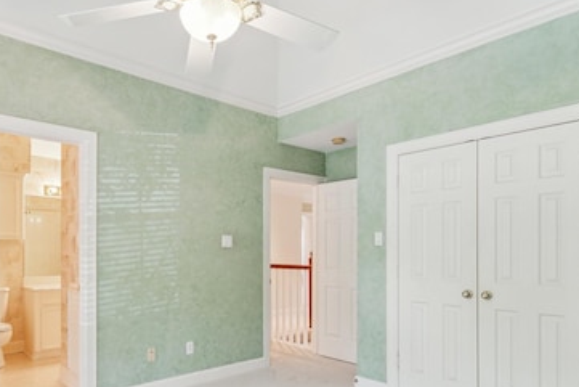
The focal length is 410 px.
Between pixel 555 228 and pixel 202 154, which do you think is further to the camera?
pixel 202 154

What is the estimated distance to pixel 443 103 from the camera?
3.49 metres

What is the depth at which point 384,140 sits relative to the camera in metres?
3.79

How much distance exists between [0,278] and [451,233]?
485cm

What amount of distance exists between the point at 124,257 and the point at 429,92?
2.81 meters

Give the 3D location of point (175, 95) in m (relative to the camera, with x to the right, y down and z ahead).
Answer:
(-1.07, -0.87, 3.73)

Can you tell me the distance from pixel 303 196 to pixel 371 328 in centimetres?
558

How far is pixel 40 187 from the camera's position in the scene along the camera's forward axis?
16.5ft

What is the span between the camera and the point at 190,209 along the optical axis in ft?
12.1

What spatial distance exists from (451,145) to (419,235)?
2.39ft

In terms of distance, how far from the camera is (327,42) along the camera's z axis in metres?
2.34

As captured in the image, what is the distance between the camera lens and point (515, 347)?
2953 mm

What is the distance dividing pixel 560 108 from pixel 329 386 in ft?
9.05

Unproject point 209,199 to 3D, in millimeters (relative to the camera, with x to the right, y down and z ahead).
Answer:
(-803, 79, 3882)

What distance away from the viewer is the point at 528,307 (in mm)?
2942

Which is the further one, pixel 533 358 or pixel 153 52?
pixel 153 52

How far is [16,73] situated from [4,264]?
280 cm

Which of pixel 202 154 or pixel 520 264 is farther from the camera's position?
pixel 202 154

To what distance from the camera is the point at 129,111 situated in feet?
11.1

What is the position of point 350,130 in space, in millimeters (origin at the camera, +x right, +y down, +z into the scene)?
(569, -595, 4373)

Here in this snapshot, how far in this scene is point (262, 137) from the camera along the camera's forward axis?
4.49 meters
